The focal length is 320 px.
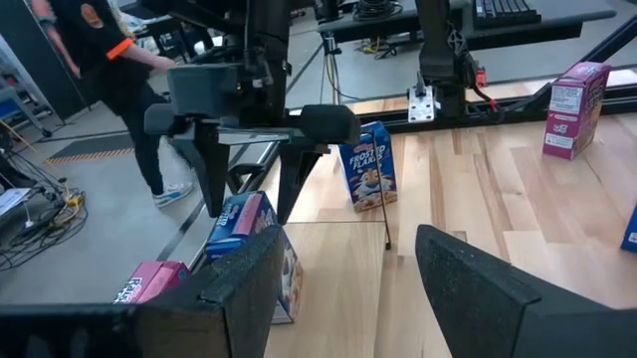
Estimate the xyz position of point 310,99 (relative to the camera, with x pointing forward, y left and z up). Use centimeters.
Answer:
(336.8, 11.8, 85.8)

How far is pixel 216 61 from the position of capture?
26.2 cm

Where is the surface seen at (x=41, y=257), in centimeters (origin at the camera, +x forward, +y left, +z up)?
(217.8, 191.3, -51.3)

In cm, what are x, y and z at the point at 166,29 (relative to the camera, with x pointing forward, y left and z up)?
(394.7, 191.0, 188.9)

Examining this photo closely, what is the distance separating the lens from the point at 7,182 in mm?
2789

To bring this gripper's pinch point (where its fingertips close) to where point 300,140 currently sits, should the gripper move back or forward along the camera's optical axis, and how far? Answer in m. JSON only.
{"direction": "forward", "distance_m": 0.144}

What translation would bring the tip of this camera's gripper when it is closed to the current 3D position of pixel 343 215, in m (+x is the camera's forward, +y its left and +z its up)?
(0.398, -0.025, -0.033)

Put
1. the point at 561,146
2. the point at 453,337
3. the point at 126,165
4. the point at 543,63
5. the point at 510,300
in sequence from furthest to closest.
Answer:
the point at 126,165 → the point at 543,63 → the point at 561,146 → the point at 453,337 → the point at 510,300

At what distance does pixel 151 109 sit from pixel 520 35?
38.21 inches

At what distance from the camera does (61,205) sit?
2.630 metres

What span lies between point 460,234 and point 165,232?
207.6 cm

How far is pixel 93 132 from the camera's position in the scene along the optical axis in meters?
4.140

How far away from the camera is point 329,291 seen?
1.142 feet

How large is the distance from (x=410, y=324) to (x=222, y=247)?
0.218 metres

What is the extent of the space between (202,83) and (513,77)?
301.2 centimetres

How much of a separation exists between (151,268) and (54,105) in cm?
571.1

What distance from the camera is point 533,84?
687mm

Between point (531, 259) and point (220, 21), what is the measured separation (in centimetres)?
40.8

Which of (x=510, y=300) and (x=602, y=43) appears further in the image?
(x=602, y=43)

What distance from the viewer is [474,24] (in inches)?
36.32

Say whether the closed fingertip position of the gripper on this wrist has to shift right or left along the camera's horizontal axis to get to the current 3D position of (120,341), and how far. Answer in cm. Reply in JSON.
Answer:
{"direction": "left", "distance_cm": 3.3}

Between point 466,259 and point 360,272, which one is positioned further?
point 360,272

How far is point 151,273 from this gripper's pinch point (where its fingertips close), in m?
0.206

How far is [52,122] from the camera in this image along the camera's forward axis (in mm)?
4677

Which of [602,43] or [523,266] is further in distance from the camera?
[602,43]

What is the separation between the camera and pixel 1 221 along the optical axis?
241.6 cm

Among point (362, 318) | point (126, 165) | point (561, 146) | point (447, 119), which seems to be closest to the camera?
point (362, 318)
